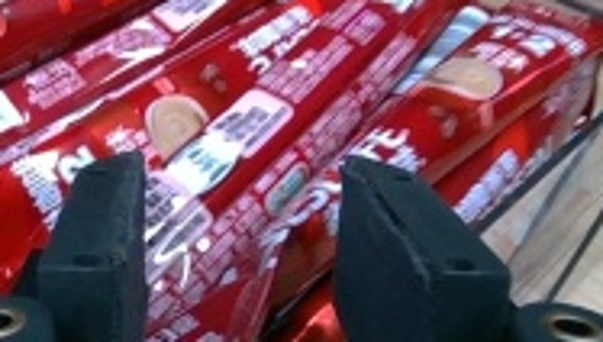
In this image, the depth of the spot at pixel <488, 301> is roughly 3 in.
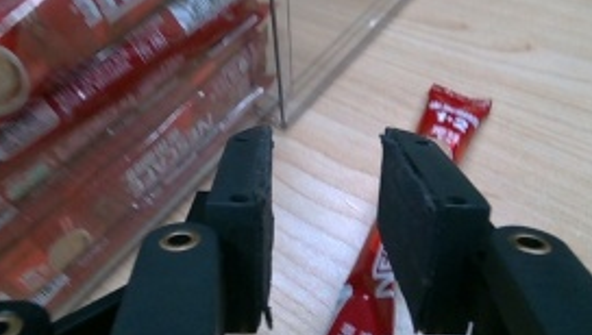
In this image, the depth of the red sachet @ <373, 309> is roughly 5 in.
